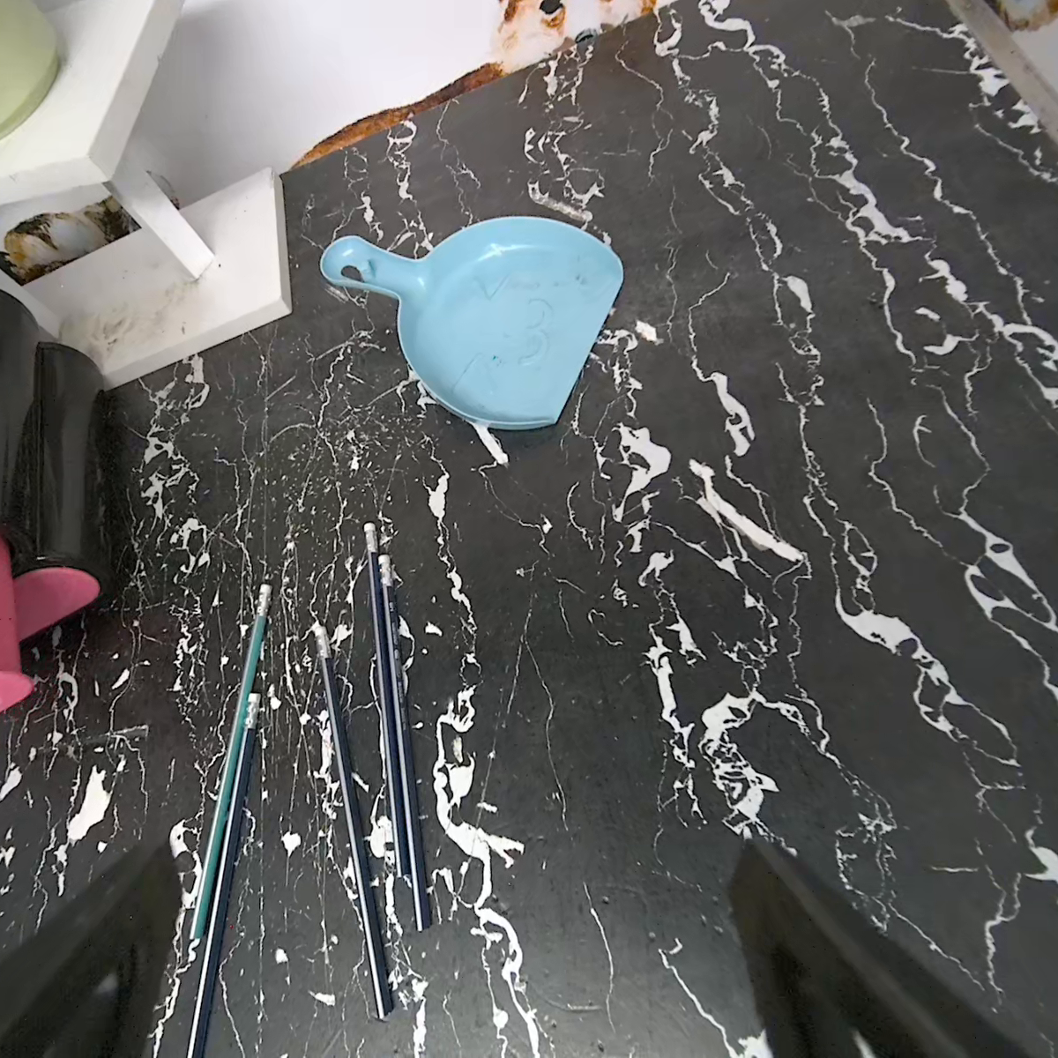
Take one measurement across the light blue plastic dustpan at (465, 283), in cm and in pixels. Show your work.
Physical size ≈ 12.2 cm
Edge pixels: (421, 378), (497, 217)
Size in the image = √((497 - 421)² + (378 - 217)²) = 178 px
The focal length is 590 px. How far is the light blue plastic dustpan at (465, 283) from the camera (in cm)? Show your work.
Depth = focal length × physical size / size in the image = 590 × 12.2 / 178 = 40.4 cm
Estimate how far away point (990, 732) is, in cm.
25.3
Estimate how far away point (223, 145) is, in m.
0.549
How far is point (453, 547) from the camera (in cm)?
36.0
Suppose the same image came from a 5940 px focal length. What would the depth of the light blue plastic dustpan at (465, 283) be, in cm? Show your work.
Depth = focal length × physical size / size in the image = 5940 × 12.2 / 178 = 407.1 cm
